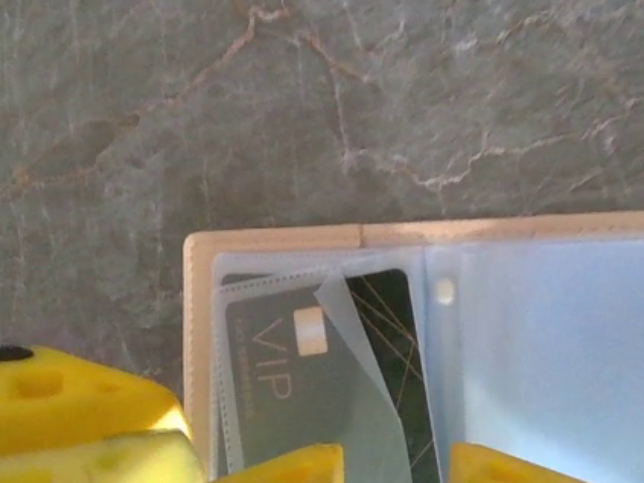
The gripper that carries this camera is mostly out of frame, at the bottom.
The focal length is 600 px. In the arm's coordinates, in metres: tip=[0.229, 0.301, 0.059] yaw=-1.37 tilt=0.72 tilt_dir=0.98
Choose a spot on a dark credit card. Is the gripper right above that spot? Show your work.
Dark credit card: at (268, 367)
Where the gripper would land: (489, 421)
Gap right in the picture ≈ -0.060 m
Gap up in the picture ≈ 0.007 m
Picture right, in the arm's axes = (cos(yaw), sin(yaw)) = (cos(-1.37), sin(-1.37)) = (0.199, -0.980)
Picture up, in the arm's axes = (-sin(yaw), cos(yaw)) = (0.980, 0.199)
Move = gap right × picture right + gap up × picture up = -0.060 × (0.199, -0.980) + 0.007 × (0.980, 0.199) = (-0.005, 0.060) m
New position = tip + move = (0.229, 0.301) + (-0.005, 0.060) = (0.224, 0.361) m
Length of the move = √((-0.005)² + 0.060²) = 0.060 m
Lined up (within 0.02 m)? 0.060 ≥ 0.02, so no
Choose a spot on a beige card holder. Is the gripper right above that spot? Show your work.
Beige card holder: at (512, 230)
Where the gripper would land: (489, 421)
Gap right in the picture ≈ 0.003 m
Gap up in the picture ≈ 0.040 m
Picture right, in the arm's axes = (cos(yaw), sin(yaw)) = (cos(-1.37), sin(-1.37)) = (0.199, -0.980)
Picture up, in the arm's axes = (-sin(yaw), cos(yaw)) = (0.980, 0.199)
Move = gap right × picture right + gap up × picture up = 0.003 × (0.199, -0.980) + 0.040 × (0.980, 0.199) = (0.040, 0.005) m
New position = tip + move = (0.229, 0.301) + (0.040, 0.005) = (0.269, 0.306) m
Length of the move = √(0.040² + 0.005²) = 0.040 m
Lined up (within 0.02 m)? 0.040 ≥ 0.02, so no
